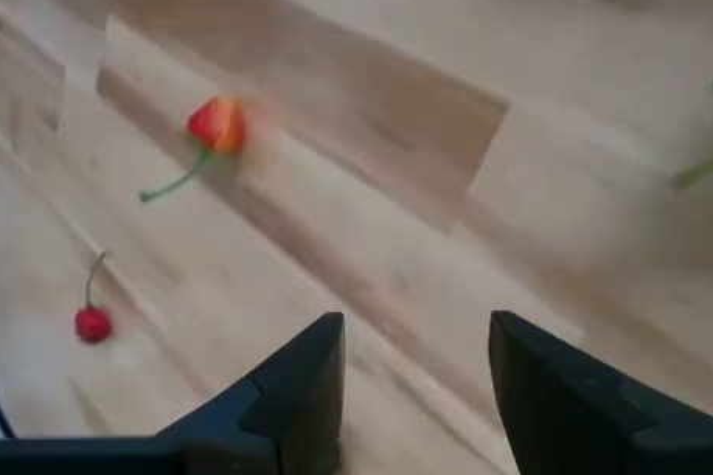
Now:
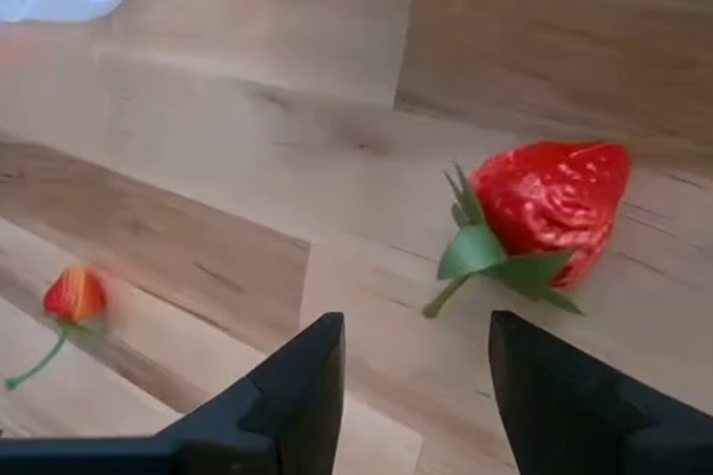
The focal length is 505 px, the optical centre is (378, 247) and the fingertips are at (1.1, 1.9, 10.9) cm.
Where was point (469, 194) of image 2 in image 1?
out of view
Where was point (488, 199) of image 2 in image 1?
out of view
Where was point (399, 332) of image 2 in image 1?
[594, 215]
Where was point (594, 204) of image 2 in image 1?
out of view
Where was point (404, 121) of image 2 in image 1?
out of view
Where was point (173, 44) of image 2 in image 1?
out of view
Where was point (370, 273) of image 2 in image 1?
[576, 145]
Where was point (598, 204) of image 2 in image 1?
out of view
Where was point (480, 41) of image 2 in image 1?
out of view
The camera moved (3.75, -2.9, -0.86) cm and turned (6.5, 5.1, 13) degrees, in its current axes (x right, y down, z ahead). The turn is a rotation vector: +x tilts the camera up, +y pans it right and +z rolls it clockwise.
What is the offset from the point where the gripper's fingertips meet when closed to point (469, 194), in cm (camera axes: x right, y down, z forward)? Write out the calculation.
Same point in image 1: out of view, so can't triangulate
Estimated depth ~ 10.4 cm
Right of the camera = (x - centre x) * depth / focal length = (469 - 378) * 10.4 / 505 = 1.9 cm
Down from the camera = (y - centre y) * depth / focal length = (194 - 247) * 10.4 / 505 = -1.1 cm
From the fingertips = (right, down, depth) - fingertips = (1.9, -1.1, 10.4) - (1.1, 1.9, 10.9) = (0.8, -3.0, -0.5) cm
Is that point where the fingertips would close? no
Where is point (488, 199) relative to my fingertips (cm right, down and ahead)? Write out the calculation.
Same point in image 1: out of view, so can't triangulate
Estimated depth ~ 10.1 cm
Right of the camera = (x - centre x) * depth / focal length = (488 - 378) * 10.1 / 505 = 2.2 cm
Down from the camera = (y - centre y) * depth / focal length = (199 - 247) * 10.1 / 505 = -1.0 cm
From the fingertips = (right, down, depth) - fingertips = (2.2, -1.0, 10.1) - (1.1, 1.9, 10.9) = (1.1, -2.9, -0.8) cm
Is that point where the fingertips would close? no
